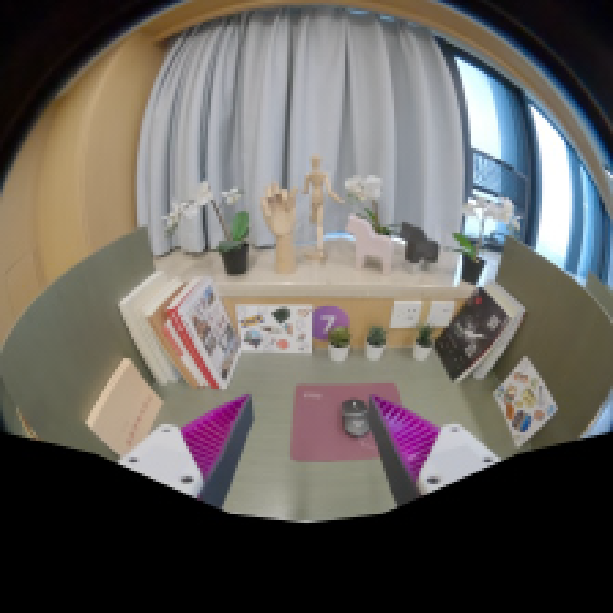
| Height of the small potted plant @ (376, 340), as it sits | 10 cm. |
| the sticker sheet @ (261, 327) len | 21 cm. |
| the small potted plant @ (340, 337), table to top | 9 cm. |
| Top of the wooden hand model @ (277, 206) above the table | 43 cm. |
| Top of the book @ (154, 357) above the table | 26 cm. |
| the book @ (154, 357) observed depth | 52 cm. |
